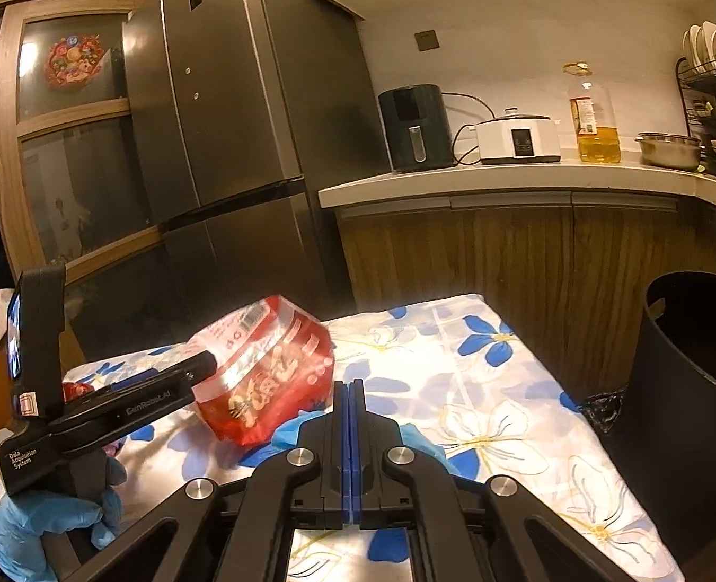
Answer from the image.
<question>I'm wondering how far the dark fridge @ (244, 124) is from the air fryer @ (418, 130). Answer in cm. Number only.</question>
<answer>54</answer>
<question>Of the dark fridge @ (244, 124) and the air fryer @ (418, 130), is the latter farther from the camera?</question>
<answer>Yes</answer>
<question>How far is it from the oil bottle @ (596, 119) over to the counter @ (509, 177) in cm? Number only.</question>
<answer>50</answer>
